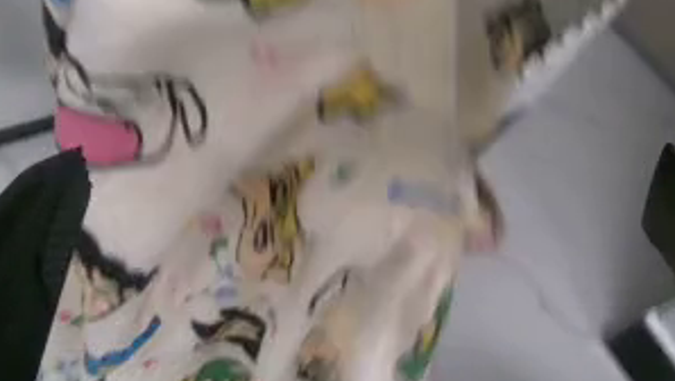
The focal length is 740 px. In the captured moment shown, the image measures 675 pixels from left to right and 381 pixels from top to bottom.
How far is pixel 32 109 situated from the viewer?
0.97m

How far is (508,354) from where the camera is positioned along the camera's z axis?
1013 millimetres

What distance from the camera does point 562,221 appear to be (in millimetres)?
1181

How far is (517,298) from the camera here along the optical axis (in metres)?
1.07

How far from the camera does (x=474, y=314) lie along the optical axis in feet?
3.38
